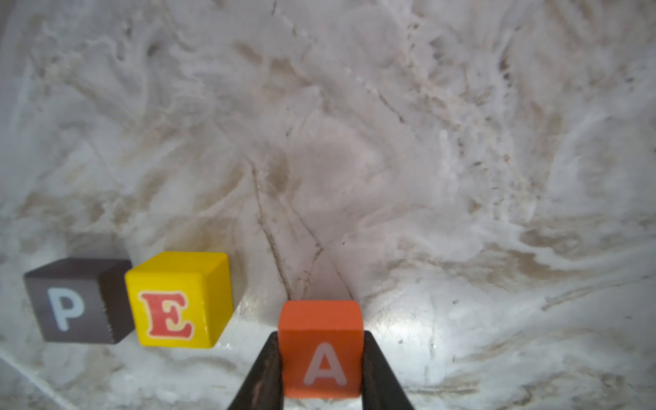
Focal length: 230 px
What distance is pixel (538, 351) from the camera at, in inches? 4.0
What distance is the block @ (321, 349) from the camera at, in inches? 3.2
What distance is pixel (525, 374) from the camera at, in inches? 4.2
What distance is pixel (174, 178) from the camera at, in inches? 3.6
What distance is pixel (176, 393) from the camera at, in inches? 4.5
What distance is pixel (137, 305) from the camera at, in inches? 3.2
